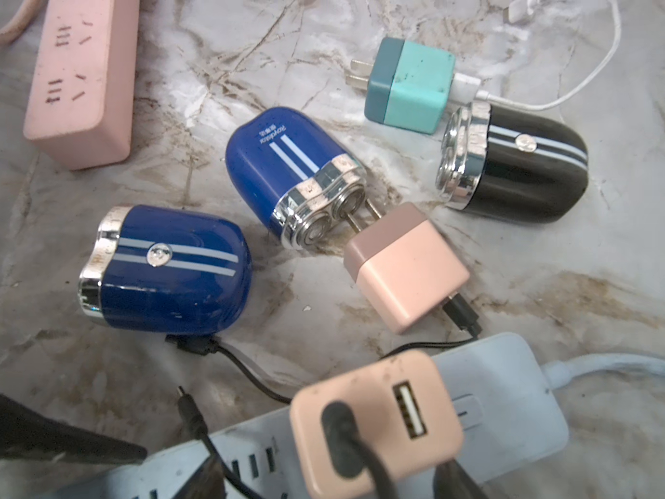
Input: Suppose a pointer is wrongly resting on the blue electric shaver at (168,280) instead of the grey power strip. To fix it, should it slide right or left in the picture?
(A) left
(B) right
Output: B
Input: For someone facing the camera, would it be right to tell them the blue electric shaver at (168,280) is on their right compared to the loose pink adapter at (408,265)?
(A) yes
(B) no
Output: A
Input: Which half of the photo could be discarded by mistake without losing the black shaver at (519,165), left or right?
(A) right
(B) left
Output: B
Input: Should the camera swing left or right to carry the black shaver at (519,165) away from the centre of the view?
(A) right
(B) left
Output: B
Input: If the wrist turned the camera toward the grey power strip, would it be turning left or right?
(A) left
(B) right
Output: B
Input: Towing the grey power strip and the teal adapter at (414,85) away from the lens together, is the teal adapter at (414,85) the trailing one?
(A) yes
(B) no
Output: B
